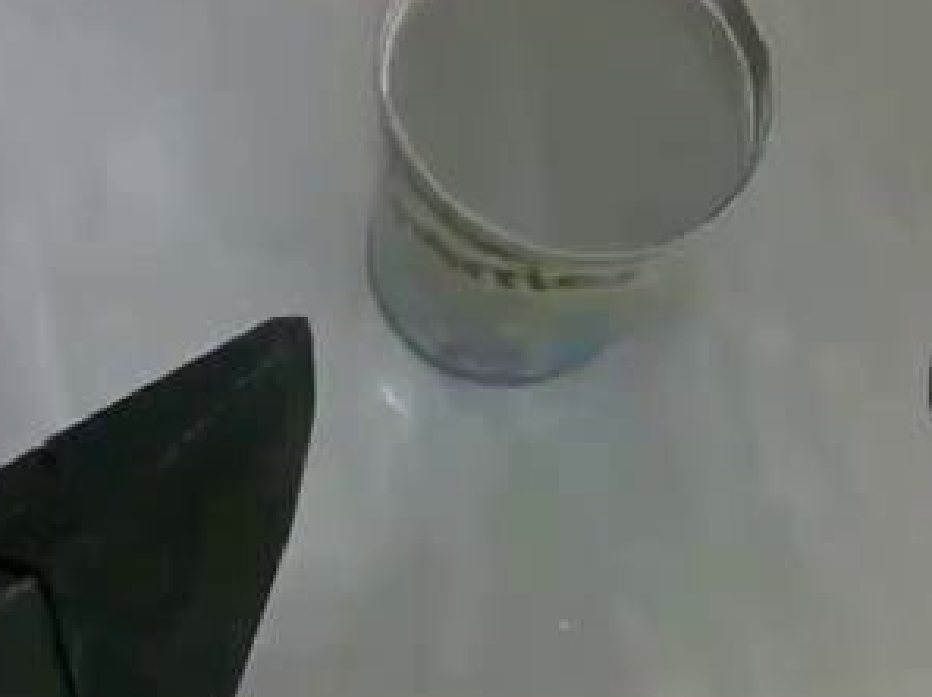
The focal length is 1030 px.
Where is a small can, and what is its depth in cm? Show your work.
Position in the image: (575, 111)
Edges: (386, 137), (759, 155)
Size in pixels = sqrt((759 - 386)^2 + (155 - 137)^2) = 373 px
Actual size ≈ 5.9 cm
Depth = focal length * actual size / size in pixels = 1030 * 5.9 / 373 = 16.3 cm
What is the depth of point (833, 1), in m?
0.309
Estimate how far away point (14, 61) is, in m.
0.254
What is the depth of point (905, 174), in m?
0.291
